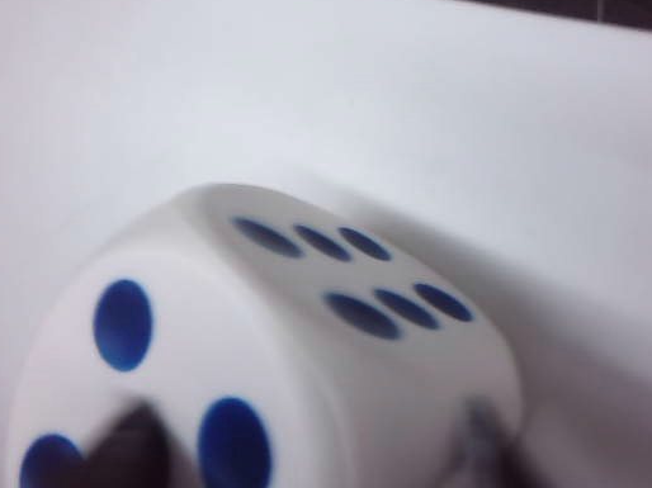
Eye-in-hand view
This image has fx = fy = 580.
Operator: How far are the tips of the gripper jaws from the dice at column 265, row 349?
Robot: Distance is 1.5 centimetres.
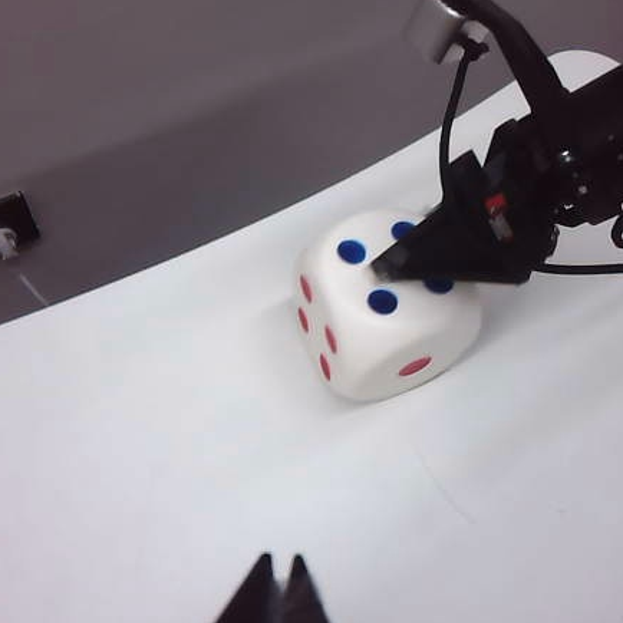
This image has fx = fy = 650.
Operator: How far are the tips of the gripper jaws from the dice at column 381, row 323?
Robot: Distance is 24.7 centimetres.
